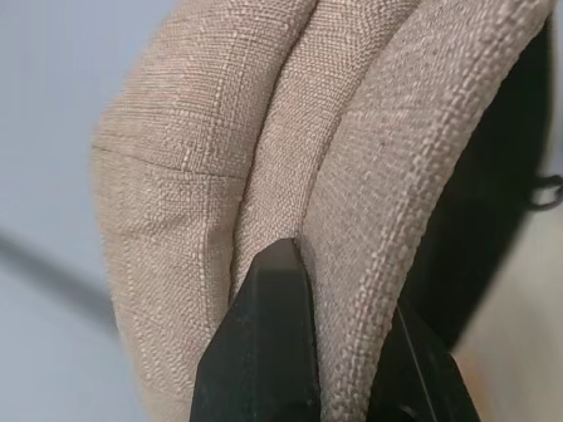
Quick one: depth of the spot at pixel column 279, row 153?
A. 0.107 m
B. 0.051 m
A.
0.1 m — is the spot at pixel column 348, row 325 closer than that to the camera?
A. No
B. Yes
B.
